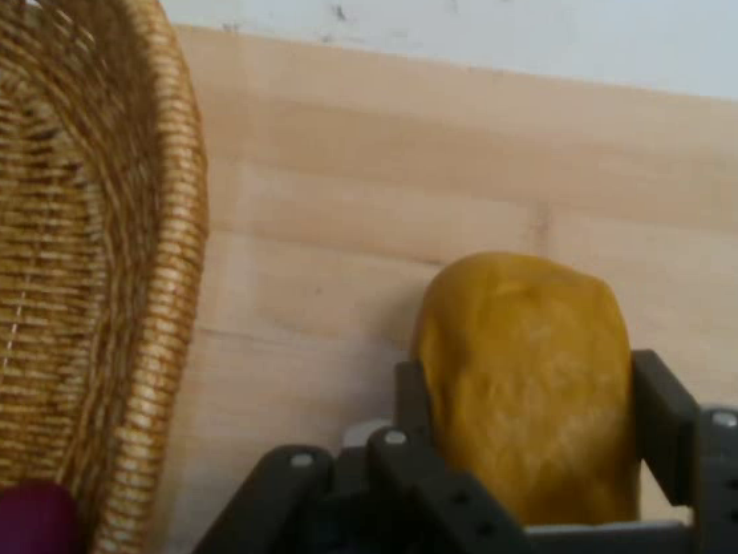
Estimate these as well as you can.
**the wooden cutting board located at (356, 213) further than 17 cm from cam
(Y/N)**
Y.

**nearer the camera? the wicker basket located at (64, 213) or the yellow-orange rounded fruit located at (530, 372)**
The yellow-orange rounded fruit.

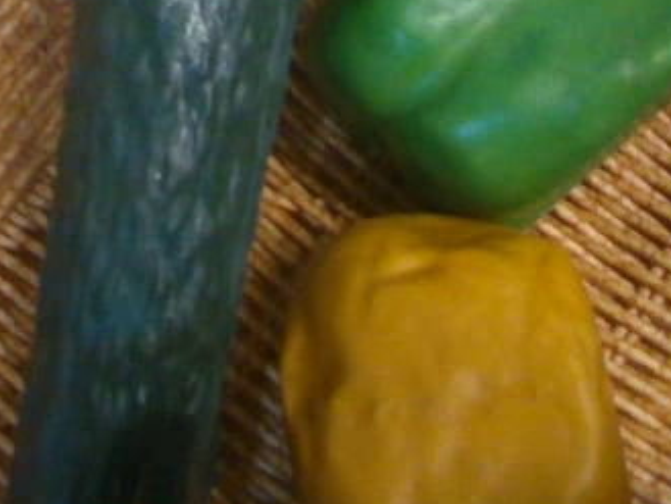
**the yellow pepper located at (455, 421) further than 7.9 cm from cam
(Y/N)**
Y.

**nearer the camera? the point at (237, 382) or the long dark cucumber located at (172, 131)**
The long dark cucumber located at (172, 131).

